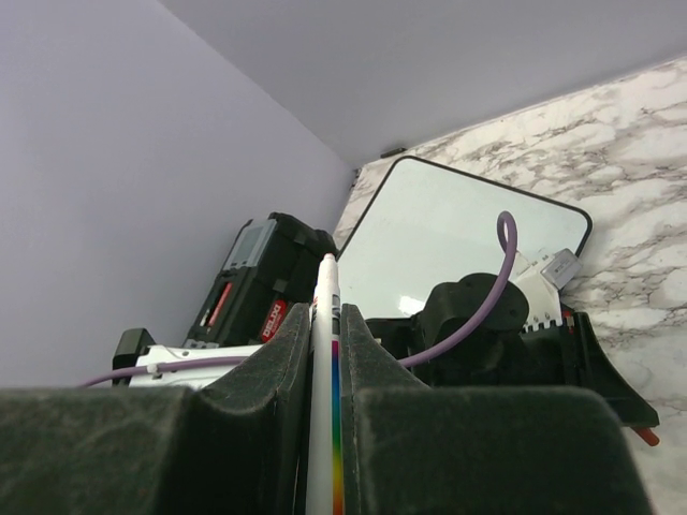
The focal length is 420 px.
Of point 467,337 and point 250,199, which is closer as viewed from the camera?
point 467,337

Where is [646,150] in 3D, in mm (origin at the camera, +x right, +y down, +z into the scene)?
(411, -149, 569)

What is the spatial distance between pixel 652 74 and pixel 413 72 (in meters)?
0.389

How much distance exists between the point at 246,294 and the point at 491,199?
428 mm

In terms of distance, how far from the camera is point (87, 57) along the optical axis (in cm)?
76.9

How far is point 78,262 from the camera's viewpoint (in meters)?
0.740

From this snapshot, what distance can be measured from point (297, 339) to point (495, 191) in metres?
0.547

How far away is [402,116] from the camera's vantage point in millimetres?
939

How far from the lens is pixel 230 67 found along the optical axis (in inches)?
37.70

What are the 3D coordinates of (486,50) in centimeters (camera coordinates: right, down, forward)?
(24.2, -36.0, 72.0)

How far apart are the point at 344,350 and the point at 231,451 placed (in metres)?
0.060

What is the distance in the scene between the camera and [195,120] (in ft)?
2.944

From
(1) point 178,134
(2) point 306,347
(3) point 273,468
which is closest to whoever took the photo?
(3) point 273,468

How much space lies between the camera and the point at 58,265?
72.0cm

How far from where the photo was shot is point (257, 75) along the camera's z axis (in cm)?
97.3

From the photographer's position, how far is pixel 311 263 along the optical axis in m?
0.804

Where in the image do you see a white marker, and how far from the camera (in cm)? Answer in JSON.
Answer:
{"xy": [325, 429], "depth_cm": 9.6}

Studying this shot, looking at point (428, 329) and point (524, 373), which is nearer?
point (428, 329)
